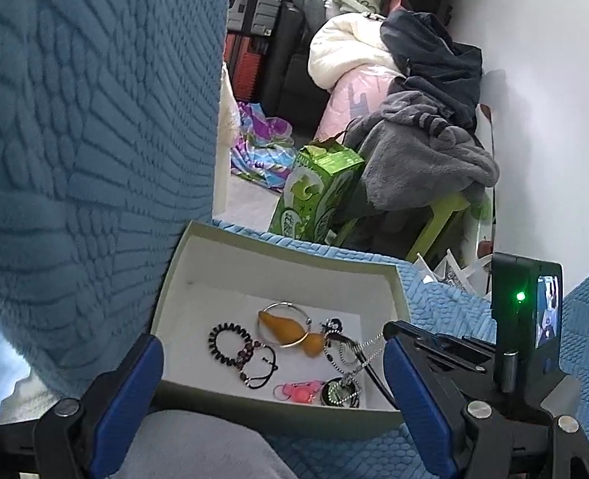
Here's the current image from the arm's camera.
Between the spot at pixel (468,370) and the spot at pixel (315,10), the one that comes first in depth is the spot at pixel (468,370).
Between the spot at pixel (468,370) and the spot at pixel (445,148), the distance is 689 millimetres.
The estimated depth of the spot at pixel (445,148) from the camera is 747 millimetres.
The z-distance from the camera to the spot at pixel (64,196) is 109 millimetres.
The spot at pixel (253,100) appears at a camera distance of 1510 millimetres.
As the crow flies, the spot at pixel (222,27) to the spot at pixel (64,196) is 266 millimetres.
The spot at pixel (474,351) sits 233 millimetres from the camera.
The camera's distance to the spot at pixel (222,27) comes out to 290 millimetres.
